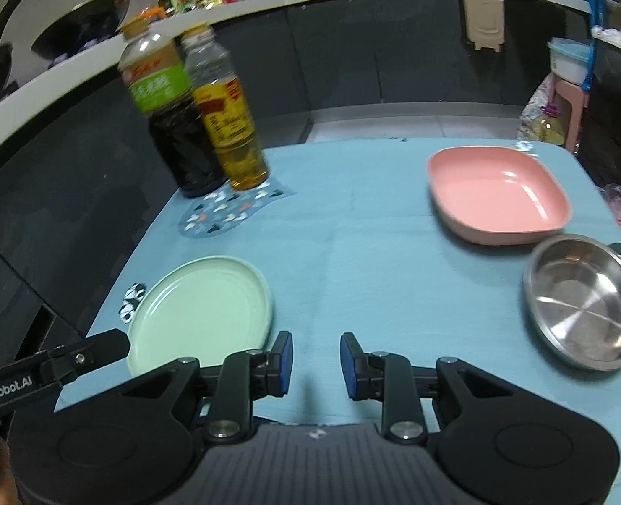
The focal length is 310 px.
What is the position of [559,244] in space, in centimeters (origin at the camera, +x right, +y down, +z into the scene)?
(21.4, -0.9, 20.6)

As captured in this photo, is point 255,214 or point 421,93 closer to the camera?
point 255,214

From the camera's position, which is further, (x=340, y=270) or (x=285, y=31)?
(x=285, y=31)

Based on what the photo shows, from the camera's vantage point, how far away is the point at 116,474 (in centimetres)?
3.5

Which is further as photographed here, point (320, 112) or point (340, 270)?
point (320, 112)

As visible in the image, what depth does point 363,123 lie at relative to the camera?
5.348 ft

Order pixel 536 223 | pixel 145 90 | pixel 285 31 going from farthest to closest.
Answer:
pixel 285 31, pixel 145 90, pixel 536 223

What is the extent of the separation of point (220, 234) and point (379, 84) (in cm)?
150.7

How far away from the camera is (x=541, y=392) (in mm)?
157

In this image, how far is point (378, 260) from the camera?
0.273 metres

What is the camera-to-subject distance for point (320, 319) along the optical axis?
0.803 ft

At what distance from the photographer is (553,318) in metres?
0.188

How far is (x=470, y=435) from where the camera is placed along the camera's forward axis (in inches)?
1.91

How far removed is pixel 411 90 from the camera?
1461 millimetres

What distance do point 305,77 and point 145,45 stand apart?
4.752 ft

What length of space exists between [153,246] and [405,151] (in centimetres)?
35.3

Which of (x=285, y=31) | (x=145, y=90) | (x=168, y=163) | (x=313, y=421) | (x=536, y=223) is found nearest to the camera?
(x=313, y=421)

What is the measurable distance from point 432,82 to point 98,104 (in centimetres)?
155.2

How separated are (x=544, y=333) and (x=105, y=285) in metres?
0.584

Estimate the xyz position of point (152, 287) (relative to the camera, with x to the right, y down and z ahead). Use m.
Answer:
(-0.177, 0.038, 0.318)

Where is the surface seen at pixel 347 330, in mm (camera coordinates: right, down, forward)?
(28, 60, 232)

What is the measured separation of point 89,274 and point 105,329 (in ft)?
0.602

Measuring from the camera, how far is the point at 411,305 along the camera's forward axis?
9.23 inches
